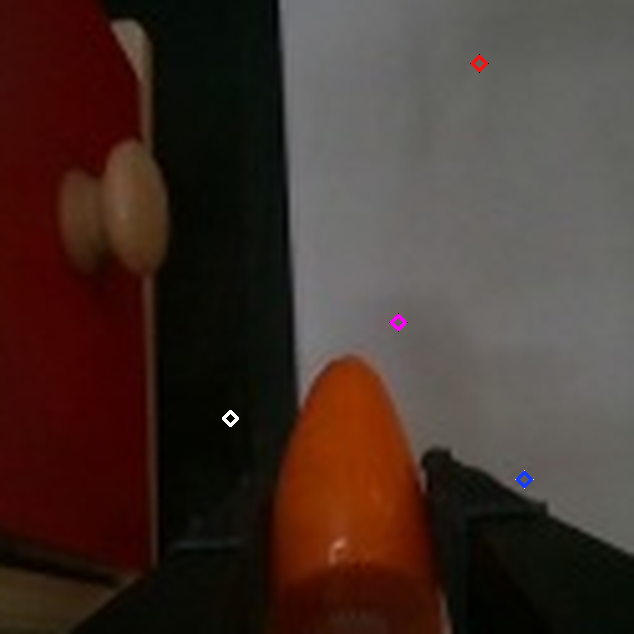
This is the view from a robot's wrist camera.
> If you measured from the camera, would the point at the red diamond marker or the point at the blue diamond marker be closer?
The point at the blue diamond marker
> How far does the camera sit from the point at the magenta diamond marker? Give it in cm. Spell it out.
Twenty-six centimetres
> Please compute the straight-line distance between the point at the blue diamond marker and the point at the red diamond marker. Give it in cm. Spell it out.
Eleven centimetres
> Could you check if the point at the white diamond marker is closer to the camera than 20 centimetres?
No
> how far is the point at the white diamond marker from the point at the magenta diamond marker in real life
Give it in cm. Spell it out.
Six centimetres
